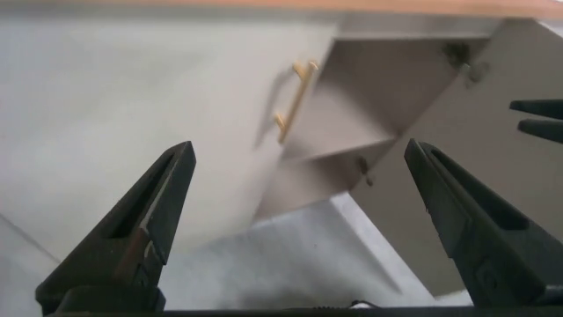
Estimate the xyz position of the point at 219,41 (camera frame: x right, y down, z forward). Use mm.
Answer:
(-55, -107, 256)

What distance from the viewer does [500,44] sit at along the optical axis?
0.528m

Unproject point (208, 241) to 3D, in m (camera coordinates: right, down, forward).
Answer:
(-0.204, 0.228, 0.804)

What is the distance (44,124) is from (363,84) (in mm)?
772

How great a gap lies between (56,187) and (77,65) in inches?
7.06

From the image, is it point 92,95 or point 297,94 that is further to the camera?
point 297,94

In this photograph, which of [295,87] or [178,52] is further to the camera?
[295,87]

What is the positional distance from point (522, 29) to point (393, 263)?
804 millimetres

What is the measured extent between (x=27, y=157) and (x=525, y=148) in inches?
30.20

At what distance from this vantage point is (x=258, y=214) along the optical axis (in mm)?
856

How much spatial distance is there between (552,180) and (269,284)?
72.9 centimetres

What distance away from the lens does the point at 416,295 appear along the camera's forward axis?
0.977 metres

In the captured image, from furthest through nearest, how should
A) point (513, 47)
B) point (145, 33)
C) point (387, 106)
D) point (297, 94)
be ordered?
1. point (387, 106)
2. point (513, 47)
3. point (297, 94)
4. point (145, 33)

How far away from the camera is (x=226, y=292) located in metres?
0.823

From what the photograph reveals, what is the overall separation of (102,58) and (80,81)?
0.095ft

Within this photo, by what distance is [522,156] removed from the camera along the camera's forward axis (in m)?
0.551

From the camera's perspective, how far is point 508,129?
556 millimetres

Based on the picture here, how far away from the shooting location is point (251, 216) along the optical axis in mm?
772

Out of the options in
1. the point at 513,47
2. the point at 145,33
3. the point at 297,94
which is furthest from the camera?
the point at 513,47

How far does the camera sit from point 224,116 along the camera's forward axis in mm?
356

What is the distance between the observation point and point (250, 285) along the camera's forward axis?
0.852m

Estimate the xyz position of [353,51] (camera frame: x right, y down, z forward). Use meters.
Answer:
(0.216, -0.324, 0.843)

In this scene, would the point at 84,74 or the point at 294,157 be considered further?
the point at 294,157
